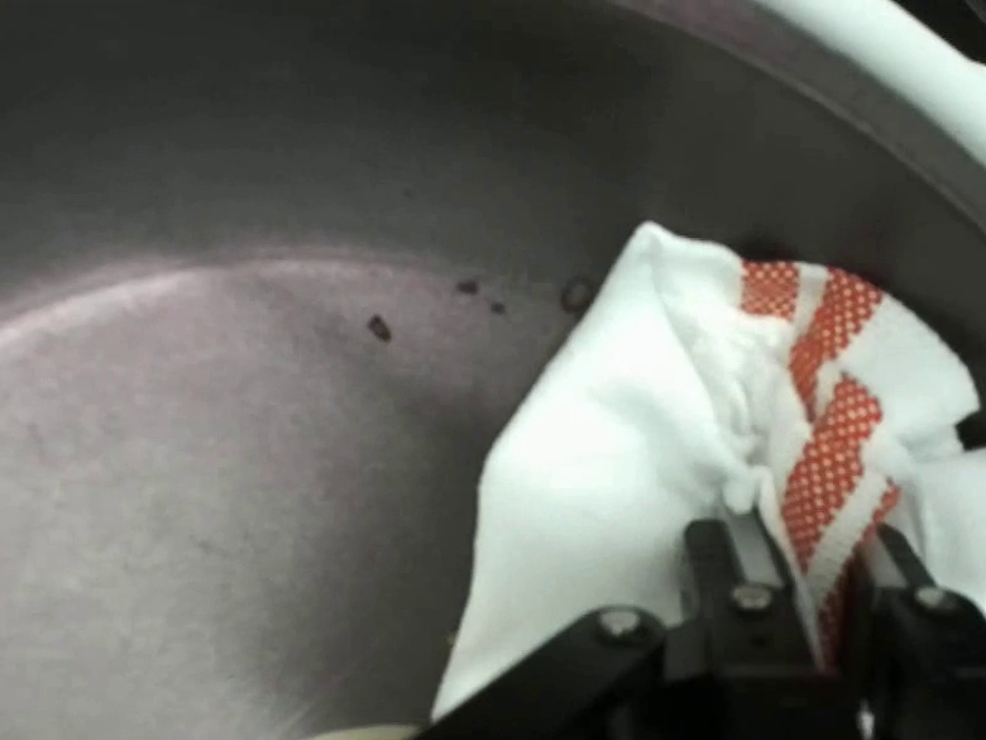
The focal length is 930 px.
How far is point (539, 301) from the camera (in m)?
0.173
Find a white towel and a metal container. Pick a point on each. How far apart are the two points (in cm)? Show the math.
White towel: pixel (750, 387), depth ≈ 15.9 cm
Metal container: pixel (216, 232), depth ≈ 15.8 cm
Gap across the image ≈ 9.5 cm
Depth gap = 15.9 - 15.8 = 0.1 cm
Distance = √(gap across the image² + depth gap²) = √(9.5² + 0.1²) = 9.5 cm
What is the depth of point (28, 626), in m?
0.159
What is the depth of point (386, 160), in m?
0.155
